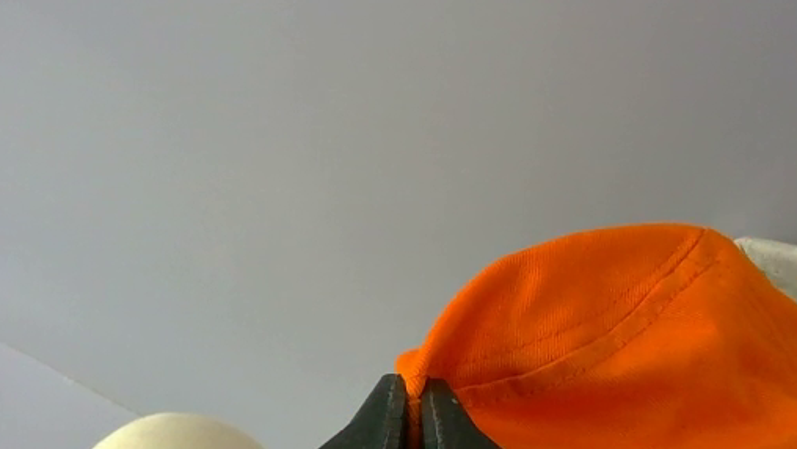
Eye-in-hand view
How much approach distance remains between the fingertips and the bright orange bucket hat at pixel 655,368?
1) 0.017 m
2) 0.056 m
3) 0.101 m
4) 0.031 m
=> 4)
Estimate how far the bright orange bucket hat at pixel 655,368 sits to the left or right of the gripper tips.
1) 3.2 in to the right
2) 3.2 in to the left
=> 1)
